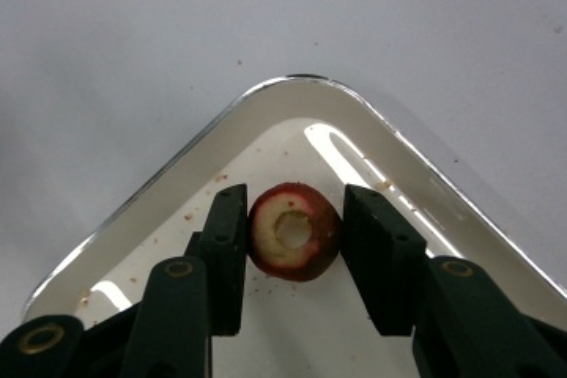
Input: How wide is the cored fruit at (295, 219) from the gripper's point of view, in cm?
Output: 2.2 centimeters
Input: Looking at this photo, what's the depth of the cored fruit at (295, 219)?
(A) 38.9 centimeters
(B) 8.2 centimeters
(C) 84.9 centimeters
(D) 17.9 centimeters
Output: B
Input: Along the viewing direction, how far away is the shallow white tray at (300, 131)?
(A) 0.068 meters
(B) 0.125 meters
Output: B
